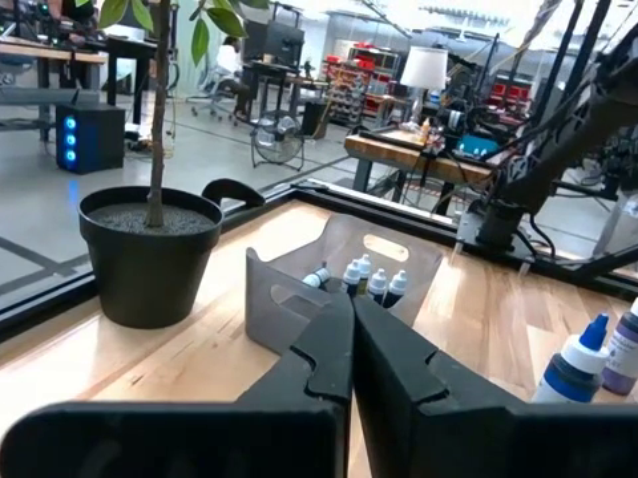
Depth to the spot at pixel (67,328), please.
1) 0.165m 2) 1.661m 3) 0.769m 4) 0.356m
4

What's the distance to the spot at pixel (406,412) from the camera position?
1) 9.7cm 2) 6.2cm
2

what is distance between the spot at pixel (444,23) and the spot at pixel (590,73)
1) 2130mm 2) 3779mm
2

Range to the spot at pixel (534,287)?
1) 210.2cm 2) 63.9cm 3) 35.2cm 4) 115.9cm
2

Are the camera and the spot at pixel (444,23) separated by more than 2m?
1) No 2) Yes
2

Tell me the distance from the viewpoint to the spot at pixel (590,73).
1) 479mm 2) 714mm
1

